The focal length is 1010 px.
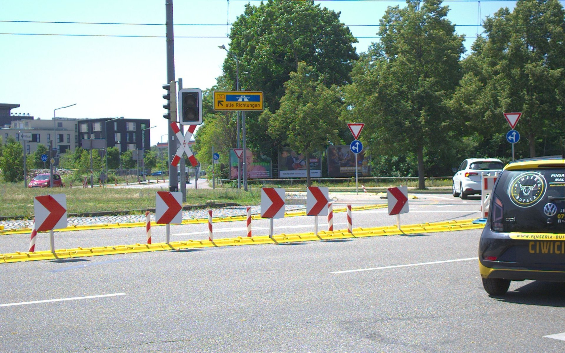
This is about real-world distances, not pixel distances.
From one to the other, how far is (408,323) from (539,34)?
163 feet

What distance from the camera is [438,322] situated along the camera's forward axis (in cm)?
921

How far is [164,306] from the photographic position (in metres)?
10.1

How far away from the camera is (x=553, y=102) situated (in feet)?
183

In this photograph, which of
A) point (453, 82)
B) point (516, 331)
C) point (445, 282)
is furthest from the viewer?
point (453, 82)

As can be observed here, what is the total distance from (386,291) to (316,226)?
977 cm

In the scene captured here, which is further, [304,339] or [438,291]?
[438,291]

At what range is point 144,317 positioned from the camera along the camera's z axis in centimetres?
947

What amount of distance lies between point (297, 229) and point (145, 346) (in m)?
12.1

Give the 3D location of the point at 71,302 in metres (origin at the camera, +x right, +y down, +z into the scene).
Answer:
(-2.16, 1.33, 10.43)

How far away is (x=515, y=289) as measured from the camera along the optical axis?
9.50 m

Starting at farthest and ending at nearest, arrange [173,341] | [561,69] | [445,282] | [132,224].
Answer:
[561,69], [132,224], [445,282], [173,341]

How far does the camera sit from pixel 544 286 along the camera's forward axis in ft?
30.4

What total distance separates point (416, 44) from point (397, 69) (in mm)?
5097

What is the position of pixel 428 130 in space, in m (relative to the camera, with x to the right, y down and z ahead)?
(8.92, -2.57, 60.75)

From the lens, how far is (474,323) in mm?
9157

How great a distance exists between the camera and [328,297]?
35.2 feet

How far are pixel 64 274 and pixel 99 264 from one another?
1.48 metres

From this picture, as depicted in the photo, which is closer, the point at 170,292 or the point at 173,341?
the point at 173,341

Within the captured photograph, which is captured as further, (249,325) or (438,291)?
(438,291)

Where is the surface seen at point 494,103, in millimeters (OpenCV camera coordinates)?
(12055, -3884, 56878)

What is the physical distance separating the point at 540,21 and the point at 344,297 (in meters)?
48.6

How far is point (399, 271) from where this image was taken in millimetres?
13017
